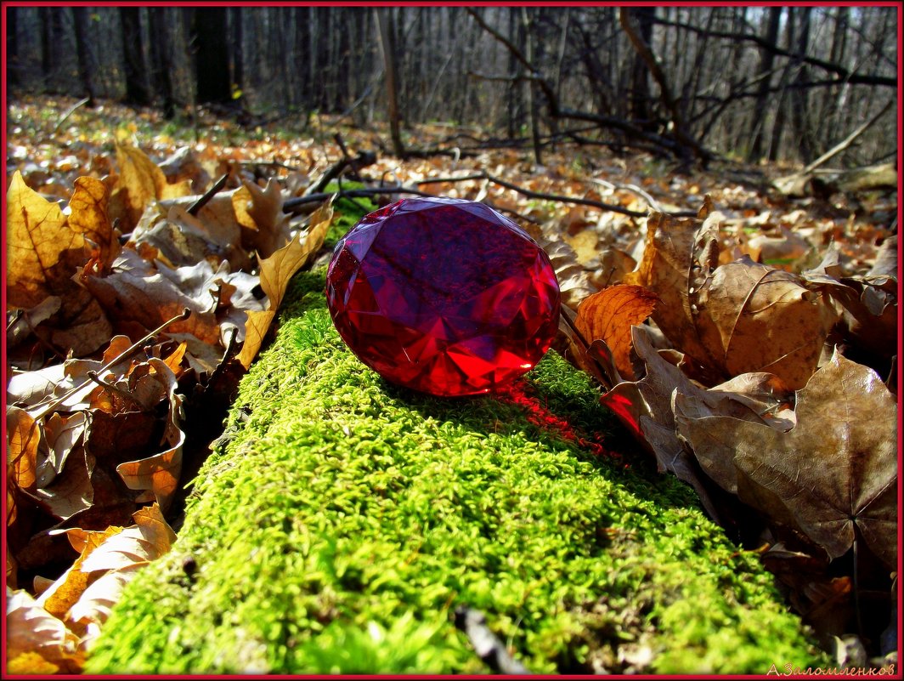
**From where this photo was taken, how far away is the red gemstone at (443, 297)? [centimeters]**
Maybe 22.0 cm.

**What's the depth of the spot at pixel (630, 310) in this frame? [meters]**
Around 0.273 m.

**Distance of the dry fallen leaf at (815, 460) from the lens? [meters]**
About 0.217 m.

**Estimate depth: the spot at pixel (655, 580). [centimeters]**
Maybe 17.8 cm.

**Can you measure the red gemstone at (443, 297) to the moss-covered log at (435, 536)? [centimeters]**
It comes to 6.8 cm.

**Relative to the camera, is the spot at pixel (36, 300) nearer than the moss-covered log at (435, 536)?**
no

